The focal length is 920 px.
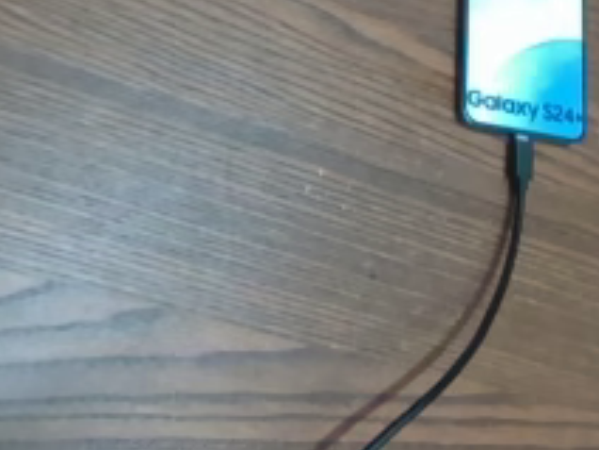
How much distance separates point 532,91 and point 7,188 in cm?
26.7

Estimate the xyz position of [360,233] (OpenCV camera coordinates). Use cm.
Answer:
(2.8, 0.3, 43.8)

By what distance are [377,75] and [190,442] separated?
19.3cm

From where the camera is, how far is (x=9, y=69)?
14.98 inches

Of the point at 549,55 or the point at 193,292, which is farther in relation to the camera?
the point at 549,55

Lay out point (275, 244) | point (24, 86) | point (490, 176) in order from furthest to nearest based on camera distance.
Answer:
point (490, 176) > point (275, 244) > point (24, 86)

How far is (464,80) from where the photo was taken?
46.3cm

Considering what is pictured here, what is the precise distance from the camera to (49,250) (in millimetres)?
379

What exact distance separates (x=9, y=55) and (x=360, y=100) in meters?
0.17

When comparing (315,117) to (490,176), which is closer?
(315,117)

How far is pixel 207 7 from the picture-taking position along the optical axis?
418 millimetres

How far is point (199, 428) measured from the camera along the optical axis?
15.66 inches

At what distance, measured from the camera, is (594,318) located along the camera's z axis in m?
0.49

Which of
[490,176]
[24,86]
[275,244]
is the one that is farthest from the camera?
[490,176]

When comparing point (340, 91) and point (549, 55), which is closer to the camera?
point (340, 91)

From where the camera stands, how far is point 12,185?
14.81 inches

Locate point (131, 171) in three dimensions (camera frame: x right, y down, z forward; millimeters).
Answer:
(-73, -24, 397)

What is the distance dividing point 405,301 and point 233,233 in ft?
0.30

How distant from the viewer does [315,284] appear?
0.43 m

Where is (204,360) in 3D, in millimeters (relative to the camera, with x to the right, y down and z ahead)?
(-41, 57, 401)

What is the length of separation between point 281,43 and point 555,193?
0.17 m

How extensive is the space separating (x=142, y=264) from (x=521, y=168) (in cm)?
20.2

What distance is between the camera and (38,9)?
38.8 cm
